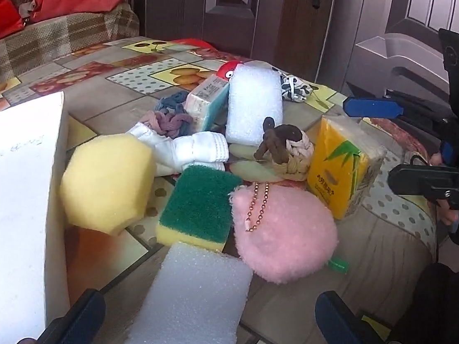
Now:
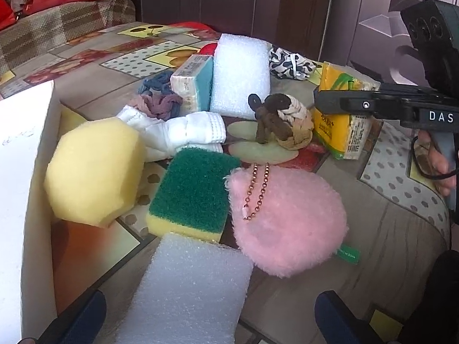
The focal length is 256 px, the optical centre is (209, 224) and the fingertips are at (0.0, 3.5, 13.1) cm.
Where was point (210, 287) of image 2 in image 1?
[215, 290]
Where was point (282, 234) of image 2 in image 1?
[279, 245]
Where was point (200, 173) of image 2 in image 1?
[206, 189]
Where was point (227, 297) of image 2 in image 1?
[230, 300]
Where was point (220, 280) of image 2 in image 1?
[224, 285]
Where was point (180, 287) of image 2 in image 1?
[188, 290]
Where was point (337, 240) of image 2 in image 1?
[328, 252]
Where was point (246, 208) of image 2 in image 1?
[248, 221]
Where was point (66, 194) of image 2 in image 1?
[82, 202]
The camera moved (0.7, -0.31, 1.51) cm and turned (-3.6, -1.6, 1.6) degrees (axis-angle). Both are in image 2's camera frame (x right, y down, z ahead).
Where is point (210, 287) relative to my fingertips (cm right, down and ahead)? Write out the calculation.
Match in image 1: (215, 290)
Lens distortion: small
Corrected for the turn = (215, 290) rotated by (3.6, 1.6, -1.6) degrees = (224, 273)
Parallax in x = 224 − 210 = 14 px
Pixels from centre = 224 − 209 = 15 px
Depth = (focal length × move right − pixels from centre × move ahead) / parallax = (256 × 0.7 − 15 × 1.51) / 14 = (179.2 − 22.65) / 14 = 156.55 / 14 = 11.2 cm
Right of the camera = (x − centre x) × depth / focal length = (210 − 209) × 11.2 / 256 = 0.0 cm
Down from the camera = (y − centre y) × depth / focal length = (287 − 224) × 11.2 / 256 = 2.8 cm
From the fingertips = (right, down, depth) − fingertips = (0.0, 2.8, 11.2) − (0.0, 3.5, 13.1) = (0.0, -0.7, -1.9) cm
Would closing now pinch that exact spot? maybe
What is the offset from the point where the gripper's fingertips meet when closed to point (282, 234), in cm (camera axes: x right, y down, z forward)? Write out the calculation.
Match in image 1: (279, 245)
Lens distortion: small
Corrected for the turn = (279, 245) rotated by (3.6, 1.6, -1.6) degrees = (287, 227)
Parallax in y = 227 − 234 = -7 px, too small to triangulate
Depth by eye ≈ 11.8 cm
Right of the camera = (x − centre x) × depth / focal length = (282 − 209) × 11.8 / 256 = 3.4 cm
Down from the camera = (y − centre y) × depth / focal length = (234 − 224) × 11.8 / 256 = 0.5 cm
From the fingertips = (right, down, depth) − fingertips = (3.4, 0.5, 11.8) − (0.0, 3.5, 13.1) = (3.4, -3.0, -1.3) cm
Would closing now pinch that exact spot? no
